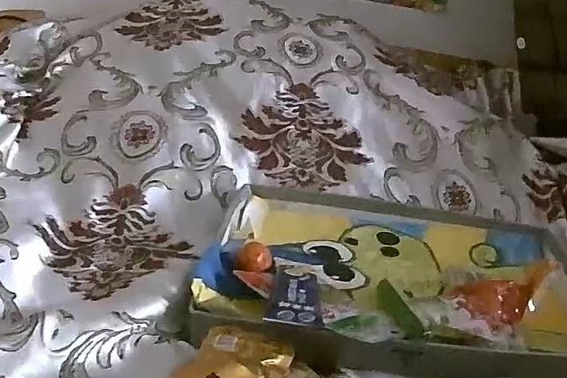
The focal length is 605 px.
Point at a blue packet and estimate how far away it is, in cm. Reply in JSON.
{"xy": [296, 297], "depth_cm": 47.3}
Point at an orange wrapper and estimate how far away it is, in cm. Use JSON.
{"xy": [494, 299], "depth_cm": 44.3}
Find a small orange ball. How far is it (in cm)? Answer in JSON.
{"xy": [254, 255], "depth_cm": 55.0}
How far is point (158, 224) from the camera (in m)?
0.62
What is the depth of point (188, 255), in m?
0.55
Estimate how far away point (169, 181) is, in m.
0.65
